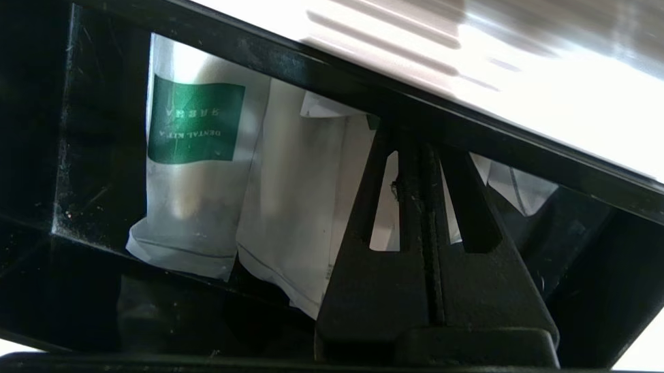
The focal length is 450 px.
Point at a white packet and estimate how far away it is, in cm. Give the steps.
Position in the image: (206, 92)
Edge pixels: (148, 149), (249, 168)
Size in pixels = √((249 − 148)² + (168 − 149)²) = 103 px
Actual size ≈ 3.2 cm
Distance from the camera = focal length × actual size / size in pixels = 450 × 3.2 / 103 = 14.0 cm
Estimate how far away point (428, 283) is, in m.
0.078
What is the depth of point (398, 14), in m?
0.084
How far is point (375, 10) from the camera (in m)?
0.084
